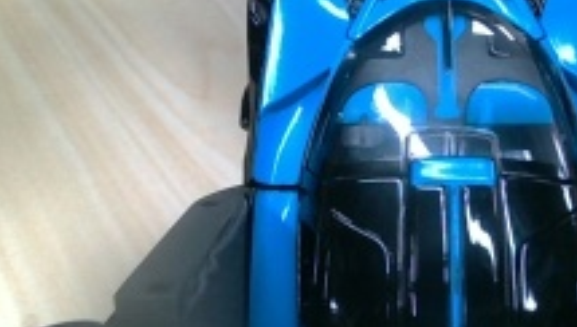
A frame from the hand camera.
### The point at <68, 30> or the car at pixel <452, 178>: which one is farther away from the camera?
point at <68, 30>

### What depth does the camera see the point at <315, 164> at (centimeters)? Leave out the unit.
8.1

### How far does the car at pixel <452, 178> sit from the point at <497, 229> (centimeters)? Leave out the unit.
0.9

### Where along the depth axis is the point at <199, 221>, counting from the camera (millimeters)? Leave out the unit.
82

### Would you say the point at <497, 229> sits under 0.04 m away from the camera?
no

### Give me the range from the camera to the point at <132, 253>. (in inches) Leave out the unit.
7.9

